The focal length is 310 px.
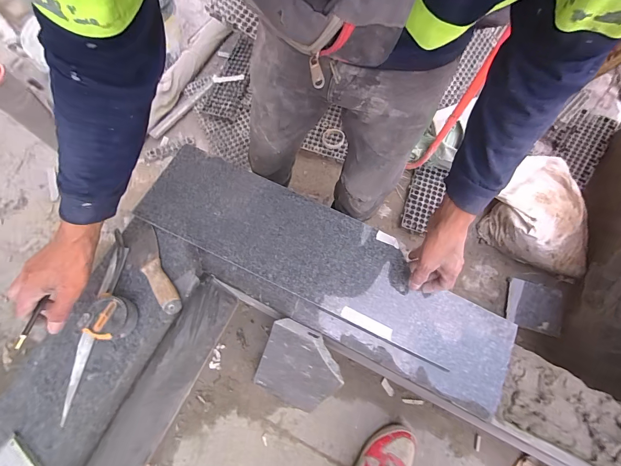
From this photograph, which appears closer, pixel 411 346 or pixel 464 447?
pixel 411 346

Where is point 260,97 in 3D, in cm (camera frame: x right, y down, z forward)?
(-9.6, -26.1, 59.9)

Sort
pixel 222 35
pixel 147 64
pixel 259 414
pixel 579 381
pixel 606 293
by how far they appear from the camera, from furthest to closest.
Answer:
pixel 222 35 > pixel 606 293 > pixel 259 414 > pixel 579 381 > pixel 147 64

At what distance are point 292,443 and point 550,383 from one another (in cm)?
64.0

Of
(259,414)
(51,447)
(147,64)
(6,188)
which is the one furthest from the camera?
(6,188)

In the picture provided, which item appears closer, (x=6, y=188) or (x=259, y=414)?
(x=259, y=414)

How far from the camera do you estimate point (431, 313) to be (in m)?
0.554

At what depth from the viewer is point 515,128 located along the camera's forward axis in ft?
1.167

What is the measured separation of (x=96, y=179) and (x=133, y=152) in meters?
0.054

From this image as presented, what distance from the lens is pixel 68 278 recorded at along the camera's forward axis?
42.6cm

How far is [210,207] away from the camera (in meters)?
0.593

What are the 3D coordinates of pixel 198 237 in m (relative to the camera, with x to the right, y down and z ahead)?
(-0.204, 0.009, 0.569)

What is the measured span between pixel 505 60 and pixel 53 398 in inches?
31.12

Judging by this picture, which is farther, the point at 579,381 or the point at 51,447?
the point at 579,381

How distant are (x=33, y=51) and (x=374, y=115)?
1368 mm

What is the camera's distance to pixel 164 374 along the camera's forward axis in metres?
0.628

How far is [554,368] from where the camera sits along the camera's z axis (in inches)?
21.98

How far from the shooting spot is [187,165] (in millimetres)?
623

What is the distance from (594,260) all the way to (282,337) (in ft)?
3.957

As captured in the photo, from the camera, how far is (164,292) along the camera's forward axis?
0.534 meters

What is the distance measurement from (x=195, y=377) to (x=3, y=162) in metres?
1.331

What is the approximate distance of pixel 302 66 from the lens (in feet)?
1.818

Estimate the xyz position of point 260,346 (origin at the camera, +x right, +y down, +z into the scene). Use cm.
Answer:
(-14.7, 33.4, 91.9)
